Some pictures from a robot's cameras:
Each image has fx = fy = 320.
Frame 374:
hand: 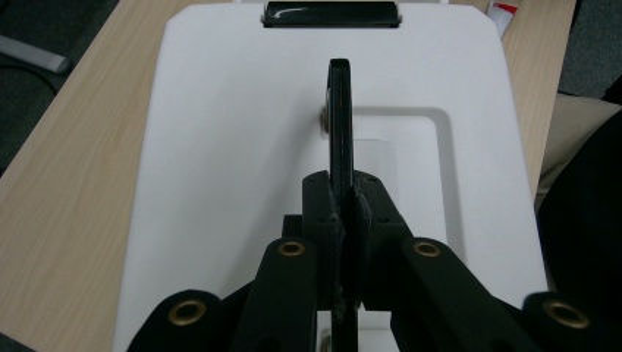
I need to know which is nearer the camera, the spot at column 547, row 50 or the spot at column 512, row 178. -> the spot at column 512, row 178
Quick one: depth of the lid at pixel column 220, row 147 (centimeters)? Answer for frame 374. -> 13.5 centimeters
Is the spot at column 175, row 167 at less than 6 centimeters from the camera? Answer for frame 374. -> no
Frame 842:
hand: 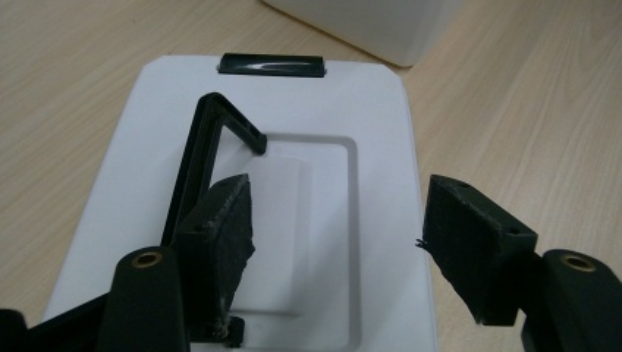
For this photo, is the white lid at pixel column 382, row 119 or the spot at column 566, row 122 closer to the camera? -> the white lid at pixel column 382, row 119
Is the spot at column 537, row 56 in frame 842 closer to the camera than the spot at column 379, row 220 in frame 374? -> no
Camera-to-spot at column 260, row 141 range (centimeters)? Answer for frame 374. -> 13.7 centimeters
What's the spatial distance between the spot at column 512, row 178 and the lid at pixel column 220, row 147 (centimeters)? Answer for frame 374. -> 12.4 centimeters
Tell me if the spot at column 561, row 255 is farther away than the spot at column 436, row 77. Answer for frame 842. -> no
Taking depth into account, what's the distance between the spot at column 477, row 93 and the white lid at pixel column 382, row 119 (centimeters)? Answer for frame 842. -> 9.9 centimeters
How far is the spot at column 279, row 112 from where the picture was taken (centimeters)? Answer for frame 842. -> 19.1 centimeters
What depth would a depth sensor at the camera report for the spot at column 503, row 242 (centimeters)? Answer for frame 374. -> 12.2 centimeters
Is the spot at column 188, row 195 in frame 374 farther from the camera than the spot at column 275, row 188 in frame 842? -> no
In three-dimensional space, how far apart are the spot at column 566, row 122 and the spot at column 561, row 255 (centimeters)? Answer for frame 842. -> 21.5 centimeters
